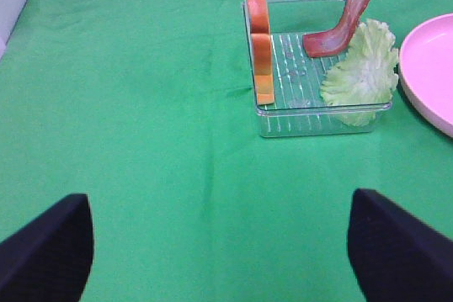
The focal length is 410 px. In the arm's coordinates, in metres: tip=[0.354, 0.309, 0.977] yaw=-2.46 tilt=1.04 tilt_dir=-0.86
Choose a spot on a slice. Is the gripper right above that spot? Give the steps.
Slice: pixel (258, 29)
Going straight down, the gripper lands: below the picture
Gap right in the picture: about 0.034 m
Gap up in the picture: about 0.261 m
Picture right, in the arm's axes = (cos(yaw), sin(yaw)) = (cos(-2.46), sin(-2.46)) = (-0.777, -0.630)
Picture up, in the arm's axes = (-sin(yaw), cos(yaw)) = (0.630, -0.777)
Move = gap right * picture right + gap up * picture up = 0.034 * (-0.777, -0.630) + 0.261 * (0.630, -0.777) = (0.138, -0.224) m
Goal = tip + move = (0.354, 0.309) + (0.138, -0.224) = (0.492, 0.085) m
Length of the move = sqrt(0.138^2 + (-0.224)^2) = 0.263 m
Lined up (within 0.02 m)? 0.263 >= 0.02, so no
